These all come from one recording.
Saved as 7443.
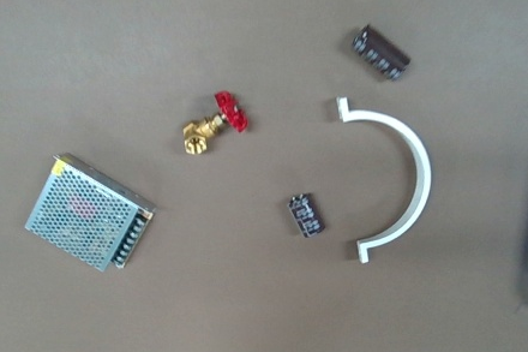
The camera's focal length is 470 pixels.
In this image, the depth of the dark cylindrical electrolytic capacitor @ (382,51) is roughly 50cm.
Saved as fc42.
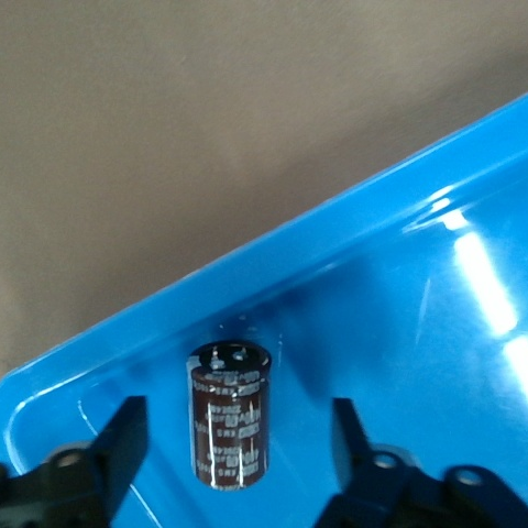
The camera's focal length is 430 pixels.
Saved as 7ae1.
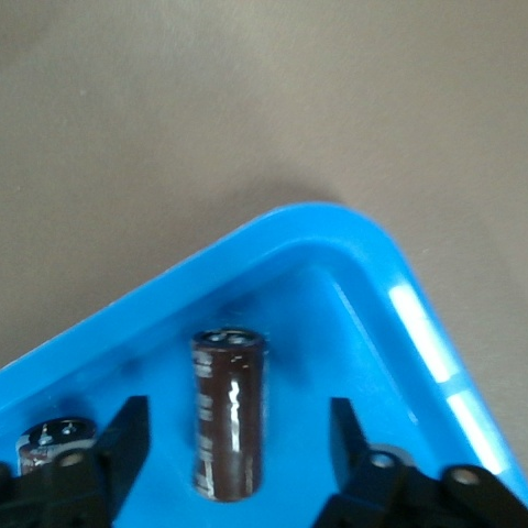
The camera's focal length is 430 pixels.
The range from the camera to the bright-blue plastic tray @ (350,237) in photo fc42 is 11cm.
